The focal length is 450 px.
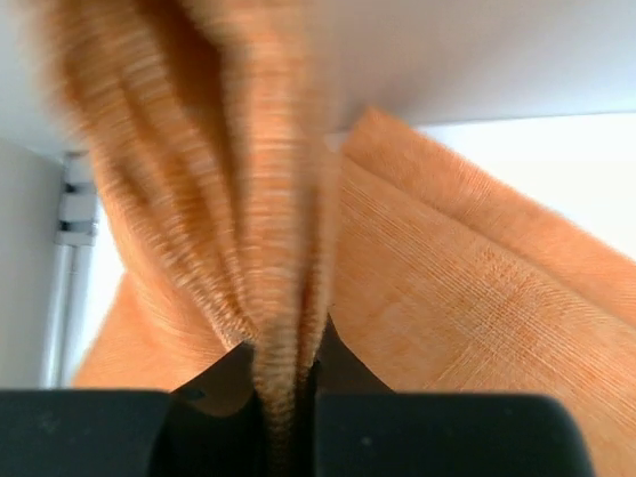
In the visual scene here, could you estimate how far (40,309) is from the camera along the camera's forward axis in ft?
1.121

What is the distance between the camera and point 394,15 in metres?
0.180

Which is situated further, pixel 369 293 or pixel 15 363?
pixel 15 363

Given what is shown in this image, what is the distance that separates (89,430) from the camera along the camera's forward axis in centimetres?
3.1

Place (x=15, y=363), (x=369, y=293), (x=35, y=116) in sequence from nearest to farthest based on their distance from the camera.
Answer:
1. (x=369, y=293)
2. (x=35, y=116)
3. (x=15, y=363)

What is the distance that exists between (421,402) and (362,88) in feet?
0.737

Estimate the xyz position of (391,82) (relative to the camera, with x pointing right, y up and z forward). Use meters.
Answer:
(0.037, 0.079, 0.230)

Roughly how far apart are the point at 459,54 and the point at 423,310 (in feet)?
0.395

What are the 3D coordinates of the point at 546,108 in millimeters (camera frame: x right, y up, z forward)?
(126, 71, 248)

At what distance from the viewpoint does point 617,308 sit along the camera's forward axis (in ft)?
0.701

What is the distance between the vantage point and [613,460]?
19.1cm

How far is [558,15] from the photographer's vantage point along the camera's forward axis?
0.572 ft

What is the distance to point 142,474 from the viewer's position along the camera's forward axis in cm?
3.0

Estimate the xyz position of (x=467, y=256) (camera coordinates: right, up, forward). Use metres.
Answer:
(0.076, -0.009, 0.227)

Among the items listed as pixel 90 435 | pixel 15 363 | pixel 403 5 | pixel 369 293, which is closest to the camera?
pixel 90 435

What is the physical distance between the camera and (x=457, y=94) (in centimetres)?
23.9

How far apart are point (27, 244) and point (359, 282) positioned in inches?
10.47

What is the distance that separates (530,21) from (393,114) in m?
0.094

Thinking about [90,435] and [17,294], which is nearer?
[90,435]

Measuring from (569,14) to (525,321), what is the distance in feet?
0.431

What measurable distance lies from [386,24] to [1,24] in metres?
0.168

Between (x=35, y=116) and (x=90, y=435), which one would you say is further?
(x=35, y=116)

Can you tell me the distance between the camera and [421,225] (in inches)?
9.25
